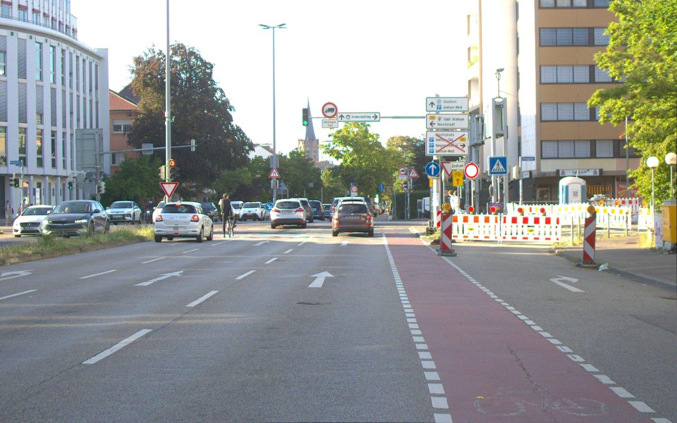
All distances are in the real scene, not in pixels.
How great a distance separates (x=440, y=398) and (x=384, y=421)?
1.07m

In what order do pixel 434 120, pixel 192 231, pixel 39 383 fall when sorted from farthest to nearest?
pixel 434 120, pixel 192 231, pixel 39 383

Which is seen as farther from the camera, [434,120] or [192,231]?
[434,120]

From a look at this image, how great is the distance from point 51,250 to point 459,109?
87.1 ft

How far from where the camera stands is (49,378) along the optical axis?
33.7 feet

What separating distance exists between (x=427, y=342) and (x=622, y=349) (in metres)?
2.04

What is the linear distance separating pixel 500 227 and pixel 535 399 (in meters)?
34.4

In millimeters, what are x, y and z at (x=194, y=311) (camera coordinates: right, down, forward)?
(-1930, 1412, 16473)

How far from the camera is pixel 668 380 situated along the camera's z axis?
10395 millimetres

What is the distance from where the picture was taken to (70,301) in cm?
1792

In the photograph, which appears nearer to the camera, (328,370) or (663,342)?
(328,370)

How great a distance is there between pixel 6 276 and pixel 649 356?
15.1 metres

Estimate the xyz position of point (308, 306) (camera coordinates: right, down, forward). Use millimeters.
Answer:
(-394, 1414, 17320)

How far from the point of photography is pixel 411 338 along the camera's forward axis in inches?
525

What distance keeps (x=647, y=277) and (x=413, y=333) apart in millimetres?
12137

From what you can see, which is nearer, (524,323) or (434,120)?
(524,323)

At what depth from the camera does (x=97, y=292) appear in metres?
19.9

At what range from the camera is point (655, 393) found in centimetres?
970

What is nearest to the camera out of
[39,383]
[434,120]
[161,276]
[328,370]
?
[39,383]

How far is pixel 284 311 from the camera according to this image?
16.5m

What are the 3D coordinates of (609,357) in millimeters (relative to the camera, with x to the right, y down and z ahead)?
(2683, 1473, 11883)

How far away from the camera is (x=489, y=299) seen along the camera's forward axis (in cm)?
1900

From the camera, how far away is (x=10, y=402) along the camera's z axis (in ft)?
29.5
